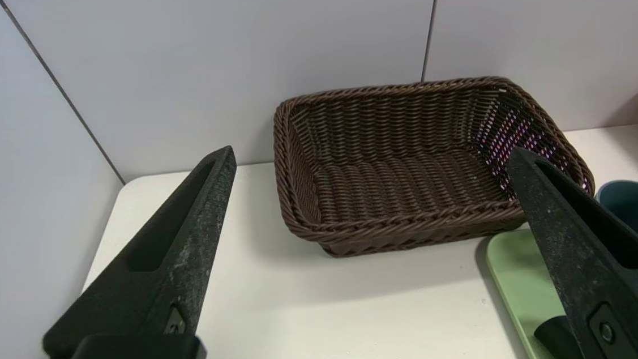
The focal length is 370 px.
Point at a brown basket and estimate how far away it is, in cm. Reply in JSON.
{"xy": [393, 151], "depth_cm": 48.5}
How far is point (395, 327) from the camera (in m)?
0.35
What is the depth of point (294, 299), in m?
0.37
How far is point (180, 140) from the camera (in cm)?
45.8
